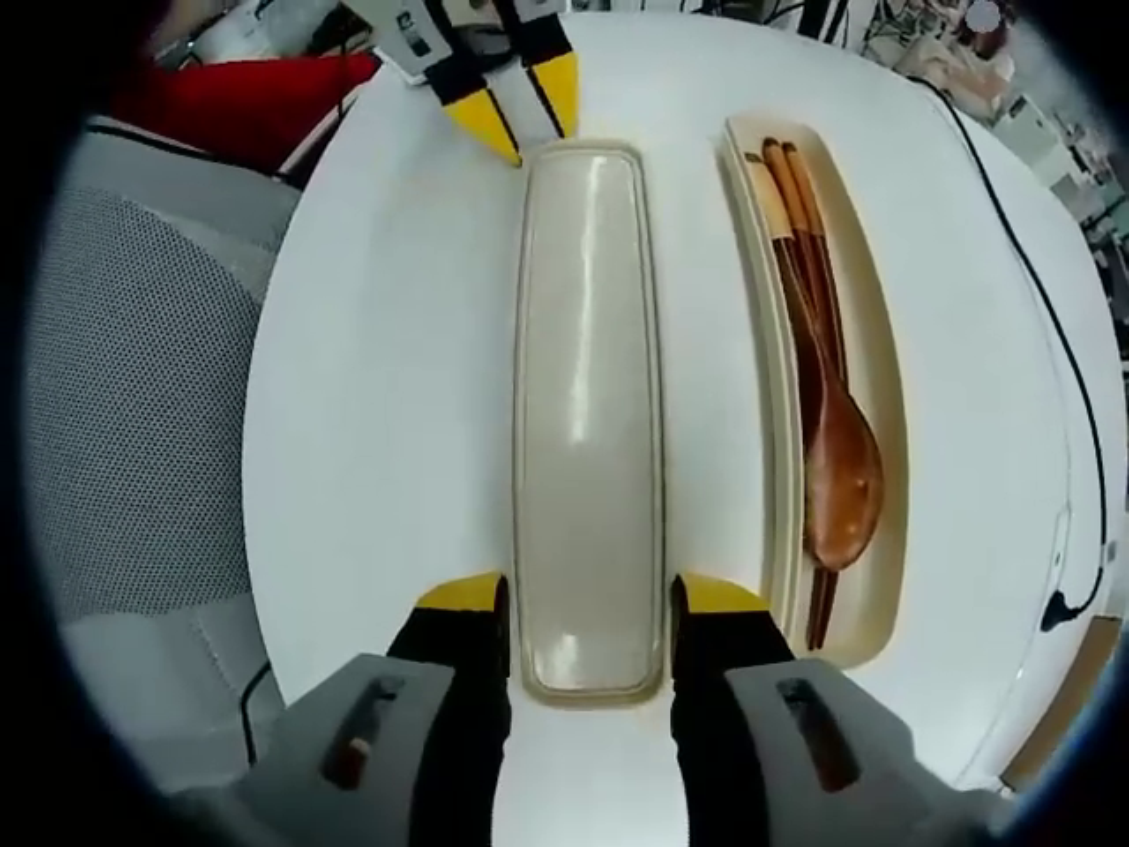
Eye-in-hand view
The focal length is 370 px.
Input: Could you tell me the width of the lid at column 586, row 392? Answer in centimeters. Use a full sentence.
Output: Width-wise, the lid at column 586, row 392 comes in at 5.0cm.
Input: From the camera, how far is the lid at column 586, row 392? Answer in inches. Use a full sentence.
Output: Measured from the camera, the lid at column 586, row 392 is 5.1in away.
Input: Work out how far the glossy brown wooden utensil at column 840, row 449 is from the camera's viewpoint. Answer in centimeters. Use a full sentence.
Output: The glossy brown wooden utensil at column 840, row 449 lies at roughly 10.4cm from the camera.
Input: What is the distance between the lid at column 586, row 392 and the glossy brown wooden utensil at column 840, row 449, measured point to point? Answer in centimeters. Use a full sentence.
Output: From the lid at column 586, row 392 to the glossy brown wooden utensil at column 840, row 449 it is 9.1cm.
